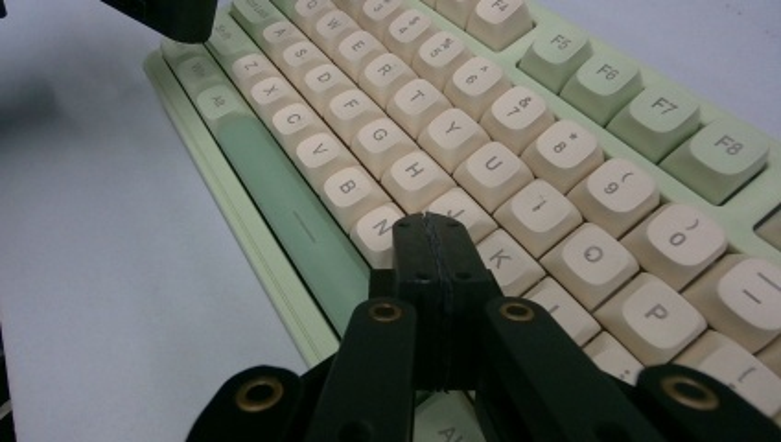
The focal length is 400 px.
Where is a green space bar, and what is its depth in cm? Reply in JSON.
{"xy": [332, 267], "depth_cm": 11.6}
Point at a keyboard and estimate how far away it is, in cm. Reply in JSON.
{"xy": [365, 113], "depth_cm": 14.0}
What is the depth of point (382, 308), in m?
0.07
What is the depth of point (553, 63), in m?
0.13
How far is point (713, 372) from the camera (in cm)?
8.7
